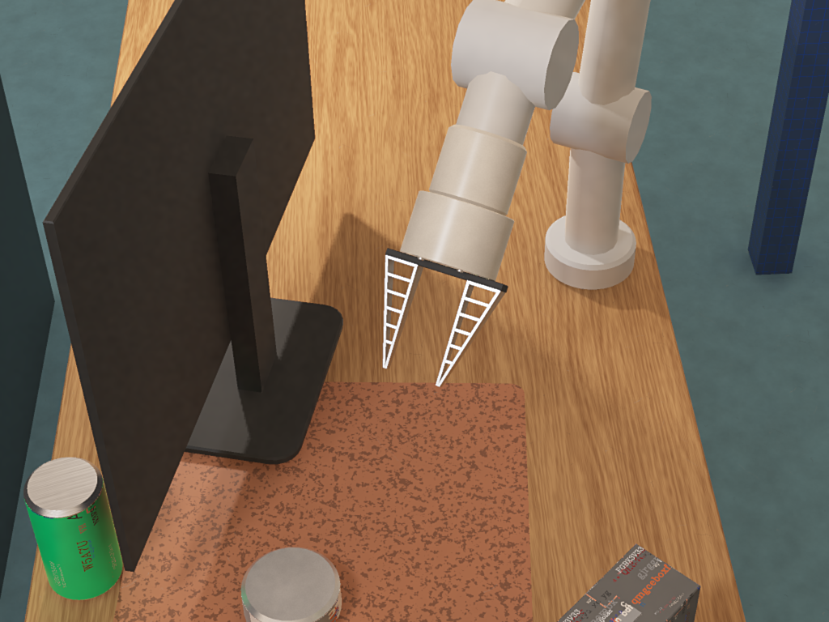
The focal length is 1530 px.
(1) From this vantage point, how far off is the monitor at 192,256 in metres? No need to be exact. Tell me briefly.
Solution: About 1.3 m.
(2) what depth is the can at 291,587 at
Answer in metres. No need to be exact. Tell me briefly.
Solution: Looks like 1.3 m.
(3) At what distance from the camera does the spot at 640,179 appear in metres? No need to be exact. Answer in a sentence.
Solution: The depth is 3.2 m.
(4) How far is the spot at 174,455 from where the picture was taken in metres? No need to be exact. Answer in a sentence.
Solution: That's 1.3 m.
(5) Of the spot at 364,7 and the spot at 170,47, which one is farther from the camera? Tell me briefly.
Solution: The spot at 364,7, by depth.
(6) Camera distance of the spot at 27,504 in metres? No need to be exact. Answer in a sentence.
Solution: Its depth is about 1.3 m.
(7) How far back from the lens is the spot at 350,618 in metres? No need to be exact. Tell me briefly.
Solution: About 1.3 m.
